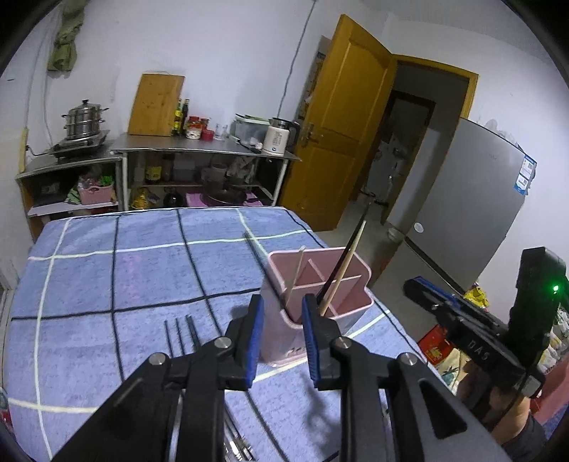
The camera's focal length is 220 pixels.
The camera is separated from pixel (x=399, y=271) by 3.8 feet.
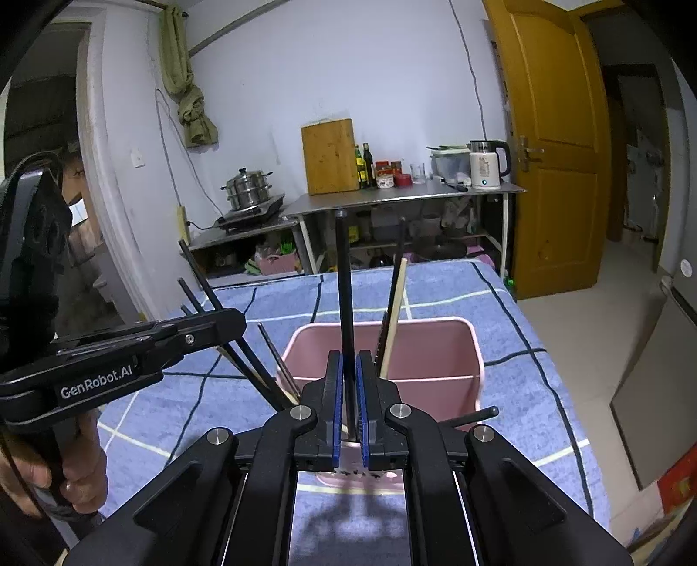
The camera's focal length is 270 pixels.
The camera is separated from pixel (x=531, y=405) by 0.8 feet.
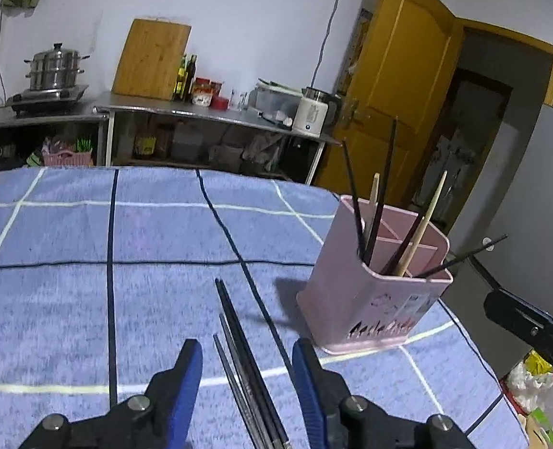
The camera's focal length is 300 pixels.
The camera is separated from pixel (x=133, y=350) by 0.7 feet.
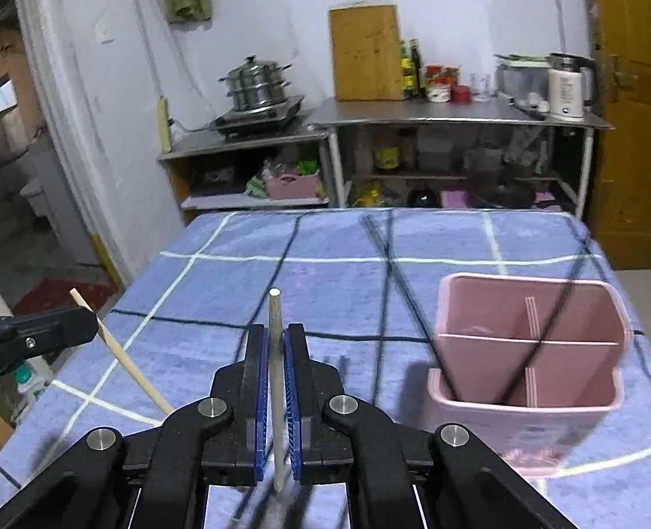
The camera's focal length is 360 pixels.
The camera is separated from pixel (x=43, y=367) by 2.9 feet.
